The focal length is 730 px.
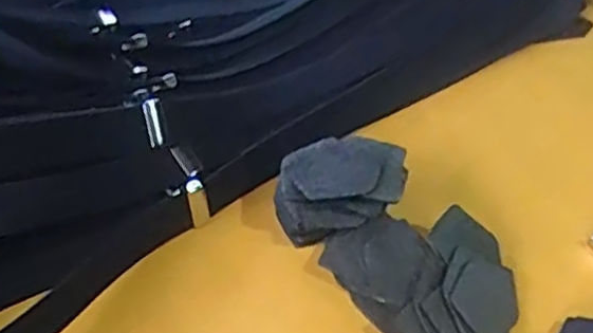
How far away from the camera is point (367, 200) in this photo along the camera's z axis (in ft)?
1.256

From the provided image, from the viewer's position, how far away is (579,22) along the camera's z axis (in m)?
0.597

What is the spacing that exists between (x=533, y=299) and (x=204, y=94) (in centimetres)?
22.1

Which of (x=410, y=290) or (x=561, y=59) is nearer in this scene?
(x=410, y=290)

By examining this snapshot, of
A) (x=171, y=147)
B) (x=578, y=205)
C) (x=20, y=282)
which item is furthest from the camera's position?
(x=578, y=205)

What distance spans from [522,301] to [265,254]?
0.140 metres

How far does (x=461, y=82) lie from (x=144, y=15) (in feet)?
0.737

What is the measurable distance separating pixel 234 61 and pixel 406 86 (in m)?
0.118

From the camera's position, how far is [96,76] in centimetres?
42.7

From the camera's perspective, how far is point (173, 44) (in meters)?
0.477

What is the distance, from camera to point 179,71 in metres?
0.459

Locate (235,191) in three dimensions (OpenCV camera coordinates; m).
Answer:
(-0.036, 0.015, 0.422)

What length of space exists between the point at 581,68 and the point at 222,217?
30.7cm

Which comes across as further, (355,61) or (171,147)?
(355,61)

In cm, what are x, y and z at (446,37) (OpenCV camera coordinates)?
(10.7, -9.2, 53.6)

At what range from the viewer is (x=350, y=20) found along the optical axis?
527 millimetres

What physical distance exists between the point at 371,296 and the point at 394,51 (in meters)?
0.205

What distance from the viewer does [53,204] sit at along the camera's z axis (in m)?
0.355

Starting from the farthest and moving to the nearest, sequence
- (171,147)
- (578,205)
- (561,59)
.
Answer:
1. (561,59)
2. (578,205)
3. (171,147)

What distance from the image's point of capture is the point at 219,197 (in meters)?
0.413

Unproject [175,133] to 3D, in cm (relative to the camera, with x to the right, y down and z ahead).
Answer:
(-6.9, -1.9, 41.5)

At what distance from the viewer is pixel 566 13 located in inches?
23.62
